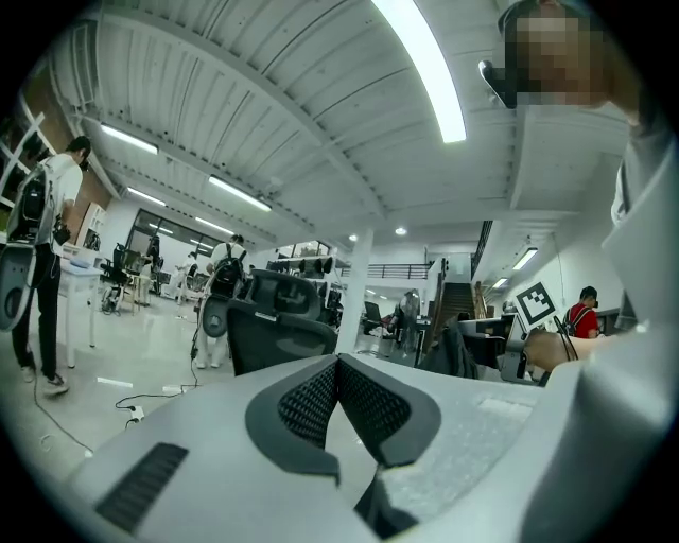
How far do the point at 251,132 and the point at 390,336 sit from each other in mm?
3669

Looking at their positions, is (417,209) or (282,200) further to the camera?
(282,200)

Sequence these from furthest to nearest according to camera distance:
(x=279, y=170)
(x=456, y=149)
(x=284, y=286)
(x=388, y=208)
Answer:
(x=388, y=208) → (x=279, y=170) → (x=456, y=149) → (x=284, y=286)

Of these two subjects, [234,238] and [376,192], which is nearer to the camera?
[234,238]

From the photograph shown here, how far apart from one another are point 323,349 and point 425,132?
2120 mm

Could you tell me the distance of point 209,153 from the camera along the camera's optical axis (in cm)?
183.0

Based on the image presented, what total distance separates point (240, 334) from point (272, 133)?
228.9 cm

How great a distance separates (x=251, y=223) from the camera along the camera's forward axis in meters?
4.383

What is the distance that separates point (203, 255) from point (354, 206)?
5.147 metres

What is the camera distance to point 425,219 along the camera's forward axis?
2.399 meters

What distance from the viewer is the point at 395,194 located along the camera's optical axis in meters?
2.369

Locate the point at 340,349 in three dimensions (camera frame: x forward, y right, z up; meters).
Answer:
(2.618, 0.015, -1.341)

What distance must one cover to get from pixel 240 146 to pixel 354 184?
1.794 metres

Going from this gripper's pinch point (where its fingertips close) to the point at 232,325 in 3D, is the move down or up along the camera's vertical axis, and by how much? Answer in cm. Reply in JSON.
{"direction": "down", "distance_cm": 19.2}

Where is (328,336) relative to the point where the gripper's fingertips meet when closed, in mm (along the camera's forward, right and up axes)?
(441, -47, -178)

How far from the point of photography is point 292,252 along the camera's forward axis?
5.446 m

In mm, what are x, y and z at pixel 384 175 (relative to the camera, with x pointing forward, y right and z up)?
(2035, 645, 1376)

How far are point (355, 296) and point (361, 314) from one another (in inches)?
15.03

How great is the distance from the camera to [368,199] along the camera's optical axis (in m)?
2.387

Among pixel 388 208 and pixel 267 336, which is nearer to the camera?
pixel 267 336

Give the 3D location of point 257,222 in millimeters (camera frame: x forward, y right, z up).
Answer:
(4279, -2386, 1462)

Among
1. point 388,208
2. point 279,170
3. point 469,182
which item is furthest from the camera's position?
point 388,208

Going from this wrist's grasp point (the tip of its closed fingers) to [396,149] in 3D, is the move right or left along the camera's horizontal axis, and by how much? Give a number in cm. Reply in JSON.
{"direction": "right", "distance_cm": 66.7}

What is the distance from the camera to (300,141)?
1.689 meters

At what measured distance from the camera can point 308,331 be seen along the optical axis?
559 mm

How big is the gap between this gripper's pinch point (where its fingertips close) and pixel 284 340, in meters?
0.567

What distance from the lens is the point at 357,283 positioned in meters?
2.847
